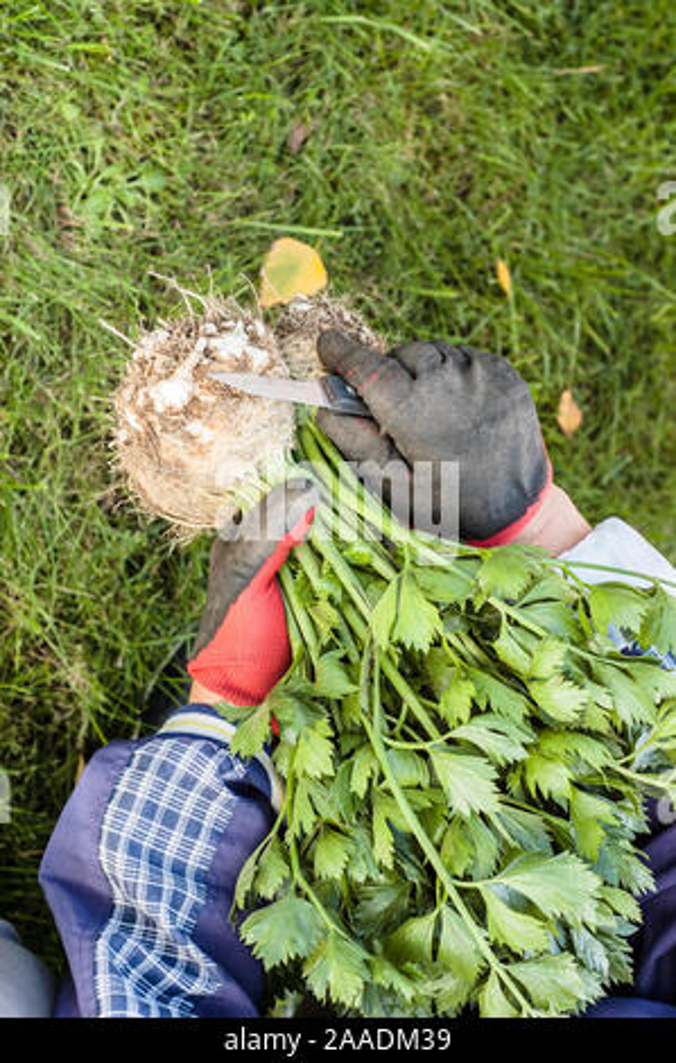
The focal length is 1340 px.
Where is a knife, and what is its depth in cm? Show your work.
Location: (299, 392)
Opposite edges: (209, 374), (365, 403)
Size in pixels = sqrt((365 - 209)**2 + (403 - 374)**2) = 159 px
Physical size ~ 9.3 cm
Depth = focal length * physical size / size in pixels = 1340 * 9.3 / 159 = 78.4 cm
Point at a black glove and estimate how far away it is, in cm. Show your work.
Location: (446, 426)
Opposite edges: (319, 338), (541, 496)
Size in pixels = sqrt((541 - 319)**2 + (496 - 338)**2) = 272 px
Physical size ~ 16.4 cm
Depth = focal length * physical size / size in pixels = 1340 * 16.4 / 272 = 80.8 cm
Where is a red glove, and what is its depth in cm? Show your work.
Location: (252, 600)
Opposite edges: (224, 699), (283, 485)
Size in pixels = sqrt((283 - 224)**2 + (699 - 485)**2) = 222 px
Physical size ~ 13.4 cm
Depth = focal length * physical size / size in pixels = 1340 * 13.4 / 222 = 80.9 cm
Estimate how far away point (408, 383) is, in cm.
79.0
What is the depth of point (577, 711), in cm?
70.2
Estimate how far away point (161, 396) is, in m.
0.763
